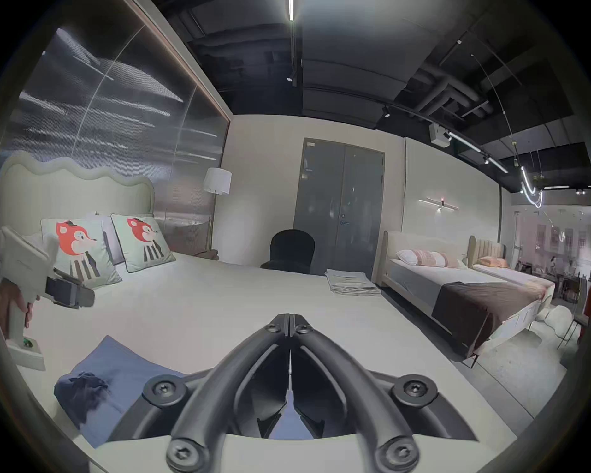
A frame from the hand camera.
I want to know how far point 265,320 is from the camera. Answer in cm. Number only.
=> 61.0
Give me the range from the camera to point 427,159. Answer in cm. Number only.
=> 266.7
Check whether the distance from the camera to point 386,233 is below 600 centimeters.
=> Yep.
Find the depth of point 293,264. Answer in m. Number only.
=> 1.821
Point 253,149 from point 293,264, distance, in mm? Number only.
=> 2093
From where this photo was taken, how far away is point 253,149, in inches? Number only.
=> 107.9
